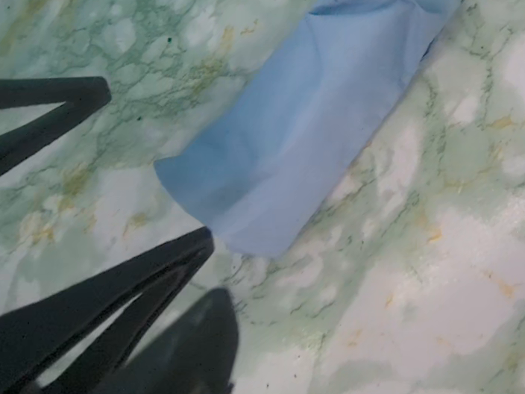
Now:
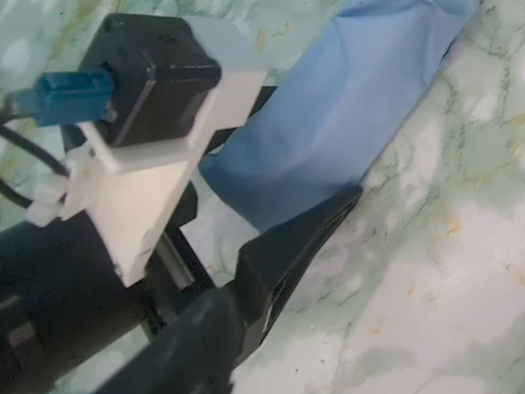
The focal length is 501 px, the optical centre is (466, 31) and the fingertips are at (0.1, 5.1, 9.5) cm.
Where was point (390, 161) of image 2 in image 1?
[366, 166]
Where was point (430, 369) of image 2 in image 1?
[409, 382]
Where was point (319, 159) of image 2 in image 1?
[290, 164]
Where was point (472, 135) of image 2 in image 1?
[453, 138]
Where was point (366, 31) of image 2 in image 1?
[341, 30]
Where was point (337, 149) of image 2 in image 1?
[310, 154]
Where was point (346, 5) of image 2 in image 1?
[319, 2]
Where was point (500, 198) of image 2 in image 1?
[482, 203]
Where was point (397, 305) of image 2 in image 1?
[374, 316]
